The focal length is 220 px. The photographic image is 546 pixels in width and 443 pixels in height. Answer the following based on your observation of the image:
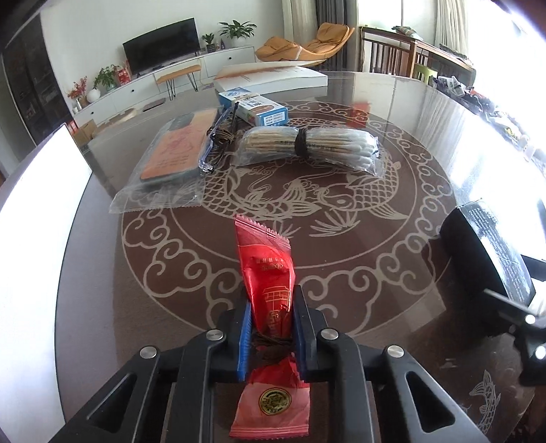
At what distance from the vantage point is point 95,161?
0.28 meters

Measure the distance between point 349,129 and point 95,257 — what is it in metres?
0.27

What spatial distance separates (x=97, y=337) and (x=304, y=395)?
156 millimetres

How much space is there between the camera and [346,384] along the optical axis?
0.160 feet

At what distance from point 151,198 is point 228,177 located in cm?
7.8

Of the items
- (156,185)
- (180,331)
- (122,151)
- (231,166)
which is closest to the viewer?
(180,331)

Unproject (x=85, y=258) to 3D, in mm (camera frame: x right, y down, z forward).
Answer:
(-188, 34, 156)

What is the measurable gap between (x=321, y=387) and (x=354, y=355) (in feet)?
0.18

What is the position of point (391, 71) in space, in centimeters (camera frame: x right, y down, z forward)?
(118.3, -152.7, 156.3)

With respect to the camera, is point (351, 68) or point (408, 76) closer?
point (408, 76)

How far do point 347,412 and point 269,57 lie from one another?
2.17 meters

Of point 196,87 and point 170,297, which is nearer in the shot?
point 170,297

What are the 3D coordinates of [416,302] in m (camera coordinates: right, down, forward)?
(0.097, 0.053, 0.116)

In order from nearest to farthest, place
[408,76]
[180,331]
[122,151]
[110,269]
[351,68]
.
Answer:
[180,331] → [110,269] → [122,151] → [408,76] → [351,68]

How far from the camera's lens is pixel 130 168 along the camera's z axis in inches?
9.40

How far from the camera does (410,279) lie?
5.00 inches

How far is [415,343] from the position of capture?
3.92 inches

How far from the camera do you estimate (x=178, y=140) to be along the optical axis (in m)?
0.24

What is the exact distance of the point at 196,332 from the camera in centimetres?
11.7

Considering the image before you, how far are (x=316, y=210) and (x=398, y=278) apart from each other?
0.265 feet

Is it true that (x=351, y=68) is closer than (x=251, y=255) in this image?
No

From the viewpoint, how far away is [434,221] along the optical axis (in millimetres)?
156

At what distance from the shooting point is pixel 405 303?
0.12 metres
